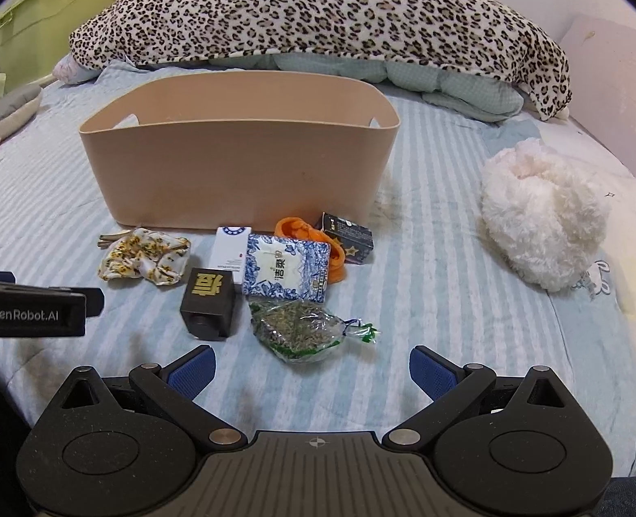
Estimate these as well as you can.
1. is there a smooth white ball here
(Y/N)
N
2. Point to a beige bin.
(241, 171)
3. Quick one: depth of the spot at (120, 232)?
26.3 centimetres
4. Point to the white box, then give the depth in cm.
(229, 252), 24.8 centimetres
